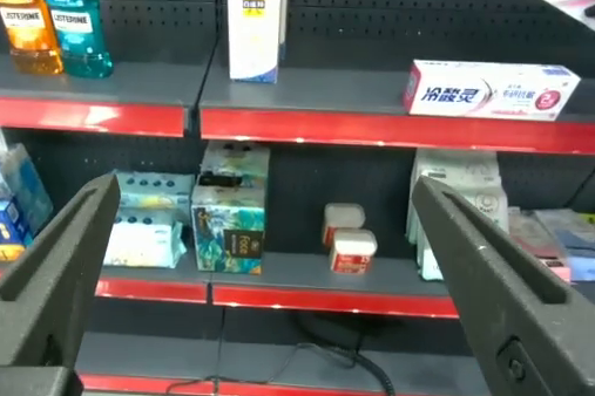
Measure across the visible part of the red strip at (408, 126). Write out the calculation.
Actual span ≈ 4.0 cm
Edges: (407, 147), (409, 116)
Span in pixels = √((409 − 407)² + (147 − 116)²) = 31 px
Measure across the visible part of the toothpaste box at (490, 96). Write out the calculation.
Actual span ≈ 6.8 cm
Edges: (490, 117), (492, 63)
Span in pixels = √((492 − 490)² + (117 − 63)²) = 54 px
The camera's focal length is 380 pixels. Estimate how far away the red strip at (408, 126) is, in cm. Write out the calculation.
Depth = focal length × actual span ÷ span in pixels = 380 × 4.0 ÷ 31 = 49.0 cm
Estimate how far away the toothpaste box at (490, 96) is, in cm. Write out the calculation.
Depth = focal length × actual span ÷ span in pixels = 380 × 6.8 ÷ 54 = 47.9 cm
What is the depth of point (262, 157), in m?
0.793
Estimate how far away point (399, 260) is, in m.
0.840
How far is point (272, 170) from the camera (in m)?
0.922
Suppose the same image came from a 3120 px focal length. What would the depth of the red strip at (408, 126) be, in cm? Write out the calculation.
Depth = focal length × actual span ÷ span in pixels = 3120 × 4.0 ÷ 31 = 402.6 cm
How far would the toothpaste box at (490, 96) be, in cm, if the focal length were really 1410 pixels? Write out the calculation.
Depth = focal length × actual span ÷ span in pixels = 1410 × 6.8 ÷ 54 = 177.6 cm
